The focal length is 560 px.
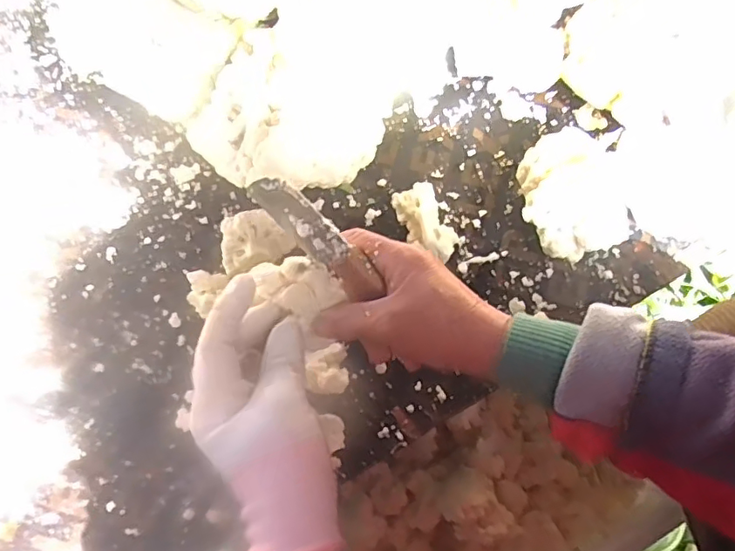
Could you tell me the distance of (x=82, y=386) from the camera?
18.07 inches

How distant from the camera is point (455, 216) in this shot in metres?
0.49

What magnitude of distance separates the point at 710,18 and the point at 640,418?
2.272ft

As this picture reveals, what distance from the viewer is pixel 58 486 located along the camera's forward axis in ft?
1.43

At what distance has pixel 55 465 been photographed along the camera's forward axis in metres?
0.44

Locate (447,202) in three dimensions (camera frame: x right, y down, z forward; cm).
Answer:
(7.1, -6.4, 49.2)

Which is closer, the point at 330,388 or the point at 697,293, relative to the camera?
the point at 330,388

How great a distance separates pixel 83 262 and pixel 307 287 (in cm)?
23.9

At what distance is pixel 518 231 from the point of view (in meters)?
0.48

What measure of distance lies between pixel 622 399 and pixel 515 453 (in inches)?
10.79

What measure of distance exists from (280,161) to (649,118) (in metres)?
0.67

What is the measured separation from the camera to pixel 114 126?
0.53 metres

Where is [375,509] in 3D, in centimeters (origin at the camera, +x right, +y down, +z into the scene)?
(0.8, 21.5, 51.5)

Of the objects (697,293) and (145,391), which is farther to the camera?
(697,293)

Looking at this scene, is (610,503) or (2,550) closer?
(2,550)

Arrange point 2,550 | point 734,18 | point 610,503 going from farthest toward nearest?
point 734,18, point 610,503, point 2,550

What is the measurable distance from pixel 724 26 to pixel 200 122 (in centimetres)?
68.7

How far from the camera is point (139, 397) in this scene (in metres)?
0.45

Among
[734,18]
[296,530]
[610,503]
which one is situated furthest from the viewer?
[734,18]

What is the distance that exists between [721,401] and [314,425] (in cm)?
21.5

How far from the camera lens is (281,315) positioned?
366 millimetres

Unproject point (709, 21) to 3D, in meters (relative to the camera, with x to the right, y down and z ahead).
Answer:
(0.463, -0.345, 0.731)

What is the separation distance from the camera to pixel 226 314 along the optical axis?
332mm
